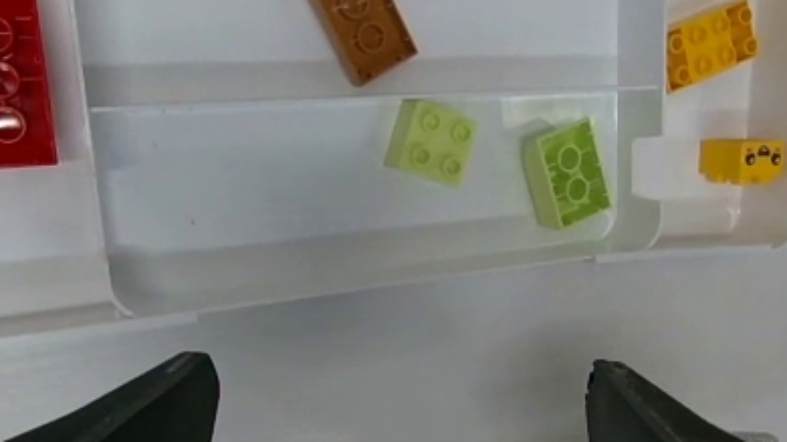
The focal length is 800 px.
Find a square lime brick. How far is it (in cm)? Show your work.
Pixel: (430, 146)
Endpoints: (394, 129), (469, 152)
Size in pixels = sqrt((469 - 394)**2 + (152 - 129)**2) = 78 px
Real size ~ 3.6 cm
Depth = focal length * real size / size in pixels = 800 * 3.6 / 78 = 36.9 cm
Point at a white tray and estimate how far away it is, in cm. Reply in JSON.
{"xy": [243, 182], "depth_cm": 34.5}
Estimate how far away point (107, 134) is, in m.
0.32
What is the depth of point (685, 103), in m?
0.44
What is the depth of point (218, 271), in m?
0.35
